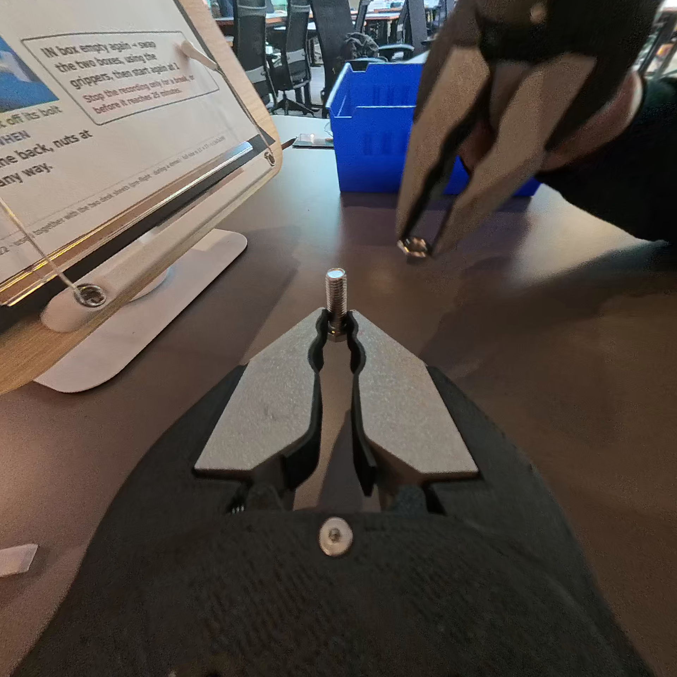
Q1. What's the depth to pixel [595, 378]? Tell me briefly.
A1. Pixel [595, 378] has a depth from the camera of 0.202m.

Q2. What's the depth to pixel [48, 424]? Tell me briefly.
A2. Pixel [48, 424] has a depth from the camera of 0.191m.

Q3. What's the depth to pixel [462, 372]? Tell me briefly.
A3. Pixel [462, 372] has a depth from the camera of 0.209m.

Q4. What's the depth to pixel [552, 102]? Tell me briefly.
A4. Pixel [552, 102] has a depth from the camera of 0.129m.

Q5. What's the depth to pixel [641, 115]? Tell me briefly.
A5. Pixel [641, 115] has a depth from the camera of 0.188m.

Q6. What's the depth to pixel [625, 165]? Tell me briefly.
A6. Pixel [625, 165] has a depth from the camera of 0.206m.

